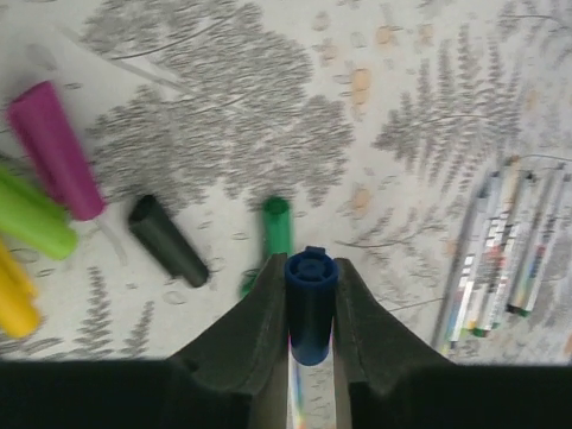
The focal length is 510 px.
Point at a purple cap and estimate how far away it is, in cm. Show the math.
Position in the image: (55, 150)
Edges: (25, 93), (92, 219)
Size in the image = √((92 − 25)² + (219 − 93)²) = 143 px
Actual size ≈ 4.1 cm
Depth = focal length × actual size ÷ size in the image = 510 × 4.1 ÷ 143 = 14.6 cm
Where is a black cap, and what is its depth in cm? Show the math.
Position in the image: (167, 239)
Edges: (151, 256), (182, 233)
Size in the image = √((182 − 151)² + (256 − 233)²) = 39 px
Actual size ≈ 1.3 cm
Depth = focal length × actual size ÷ size in the image = 510 × 1.3 ÷ 39 = 17.0 cm
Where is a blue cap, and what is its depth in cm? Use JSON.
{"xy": [310, 298], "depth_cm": 12.1}
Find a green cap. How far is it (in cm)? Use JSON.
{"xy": [1, 203], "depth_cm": 13.6}
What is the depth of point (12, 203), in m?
0.14
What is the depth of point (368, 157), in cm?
25.4
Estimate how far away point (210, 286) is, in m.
0.21
